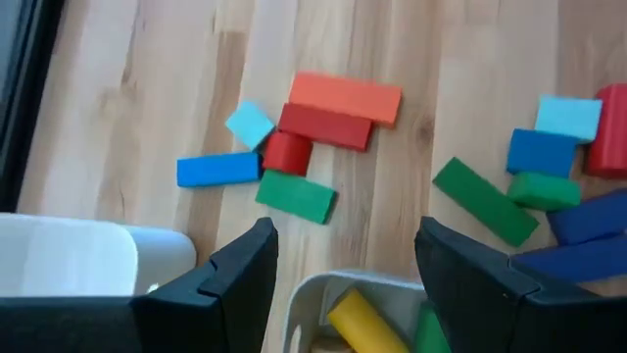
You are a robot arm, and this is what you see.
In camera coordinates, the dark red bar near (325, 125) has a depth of 26 centimeters.
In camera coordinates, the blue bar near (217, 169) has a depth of 27 centimeters.
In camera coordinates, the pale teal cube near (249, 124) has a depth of 27 centimeters.
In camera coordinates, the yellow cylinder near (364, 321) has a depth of 22 centimeters.
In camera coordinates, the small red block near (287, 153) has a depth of 26 centimeters.
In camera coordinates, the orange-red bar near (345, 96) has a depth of 26 centimeters.
